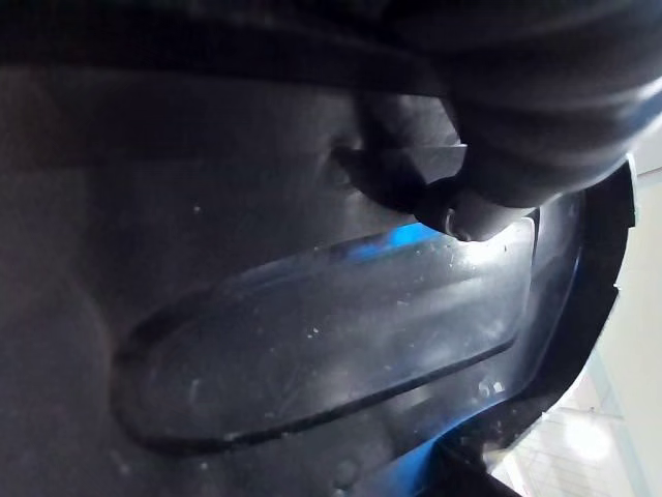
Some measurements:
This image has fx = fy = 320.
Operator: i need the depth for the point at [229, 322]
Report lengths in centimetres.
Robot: 9.2 cm.
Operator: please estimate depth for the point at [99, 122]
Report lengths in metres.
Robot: The depth is 0.069 m.
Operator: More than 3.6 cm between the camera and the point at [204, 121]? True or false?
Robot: true
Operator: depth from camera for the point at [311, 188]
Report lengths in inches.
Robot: Looks like 3.7 in.
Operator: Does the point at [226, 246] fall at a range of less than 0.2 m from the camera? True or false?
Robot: true
